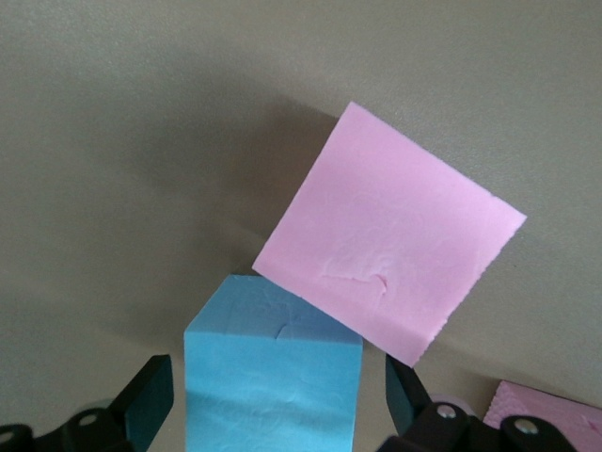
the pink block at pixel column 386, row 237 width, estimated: 6.0 cm.
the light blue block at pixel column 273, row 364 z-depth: 12.4 cm.
